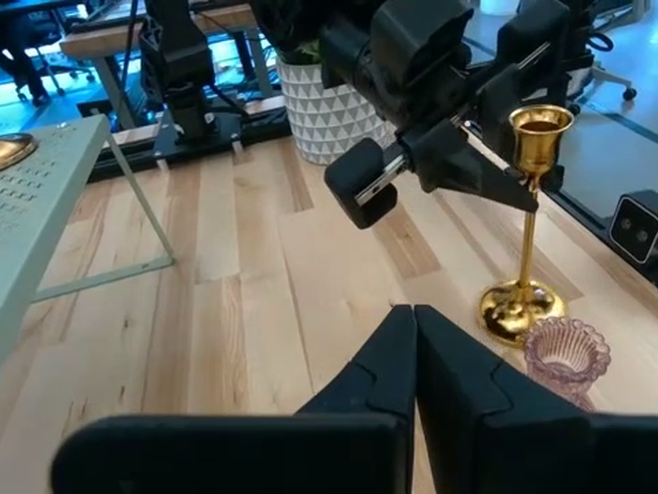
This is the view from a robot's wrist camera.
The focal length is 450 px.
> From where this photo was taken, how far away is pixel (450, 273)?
0.381 meters.
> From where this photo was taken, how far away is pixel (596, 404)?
0.262 meters.
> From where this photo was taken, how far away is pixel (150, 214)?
0.457 meters.
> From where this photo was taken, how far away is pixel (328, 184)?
0.276 meters.
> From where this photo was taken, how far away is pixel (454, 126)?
0.274 meters.
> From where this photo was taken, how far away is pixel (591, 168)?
1.922 meters.
